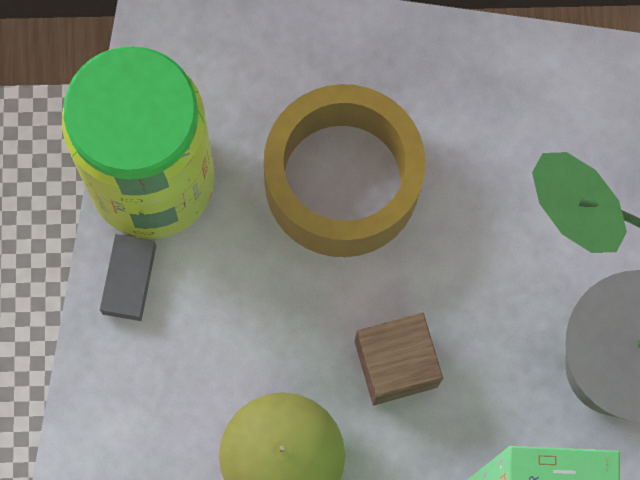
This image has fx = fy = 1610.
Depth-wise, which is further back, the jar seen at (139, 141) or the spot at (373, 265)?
I'd go with the spot at (373, 265).
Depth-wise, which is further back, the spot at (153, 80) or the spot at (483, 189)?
I'd go with the spot at (483, 189).
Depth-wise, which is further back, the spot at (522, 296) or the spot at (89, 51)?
I'd go with the spot at (89, 51).
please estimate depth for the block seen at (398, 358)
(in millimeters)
I'd estimate 974 mm.
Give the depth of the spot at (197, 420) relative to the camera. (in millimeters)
Roughly 1006 mm from the viewpoint.
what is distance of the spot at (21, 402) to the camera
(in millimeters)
Its depth is about 1007 mm.
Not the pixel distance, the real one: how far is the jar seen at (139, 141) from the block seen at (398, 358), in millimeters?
~211 mm
